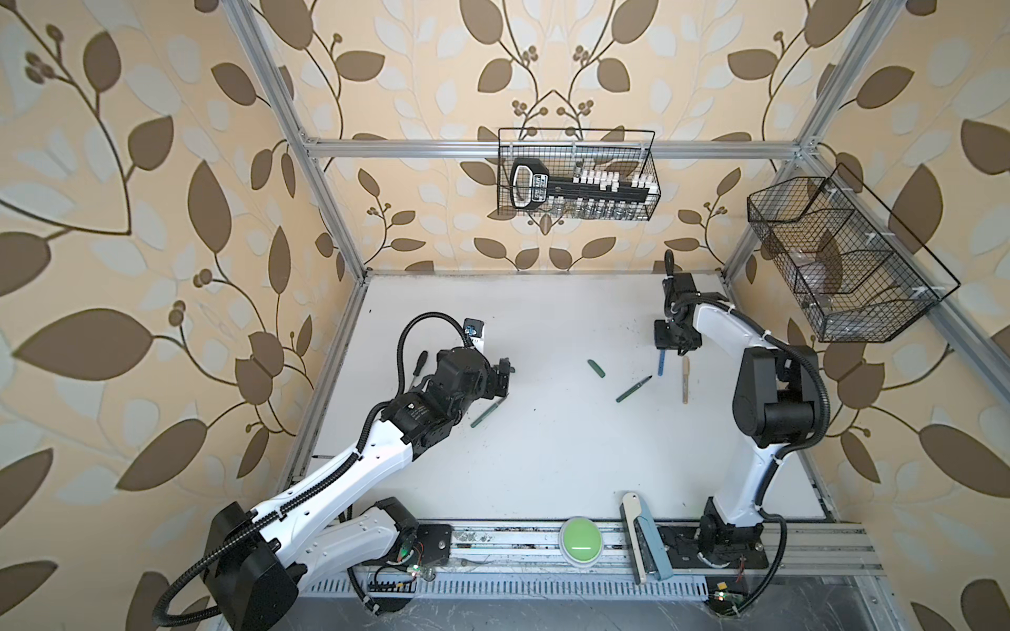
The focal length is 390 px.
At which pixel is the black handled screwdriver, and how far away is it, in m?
(417, 369), 0.998 m
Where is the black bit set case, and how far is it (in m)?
(585, 193), 0.846 m
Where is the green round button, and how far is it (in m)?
(581, 544), 0.733 m
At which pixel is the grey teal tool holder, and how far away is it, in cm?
(647, 555), 71.8 cm
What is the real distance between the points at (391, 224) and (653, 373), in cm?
83.7
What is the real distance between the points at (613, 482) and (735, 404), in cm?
37.2
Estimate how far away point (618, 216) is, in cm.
90.1
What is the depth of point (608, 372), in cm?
99.5
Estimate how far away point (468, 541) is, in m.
0.762
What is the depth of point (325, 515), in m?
0.442
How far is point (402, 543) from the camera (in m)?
0.654
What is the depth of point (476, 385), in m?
0.603
